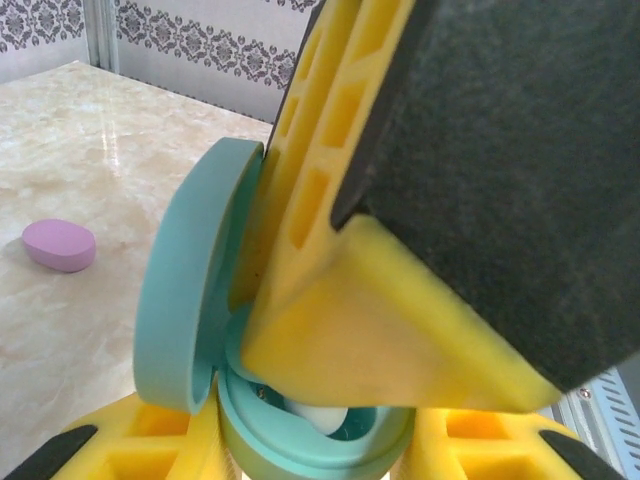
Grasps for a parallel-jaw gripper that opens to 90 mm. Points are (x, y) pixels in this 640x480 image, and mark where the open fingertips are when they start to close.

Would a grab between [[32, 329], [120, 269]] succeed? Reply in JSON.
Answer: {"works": false, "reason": "misses"}

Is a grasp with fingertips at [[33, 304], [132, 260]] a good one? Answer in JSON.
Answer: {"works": false, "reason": "misses"}

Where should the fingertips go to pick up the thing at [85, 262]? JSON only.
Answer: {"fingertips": [[8, 272], [107, 235]]}

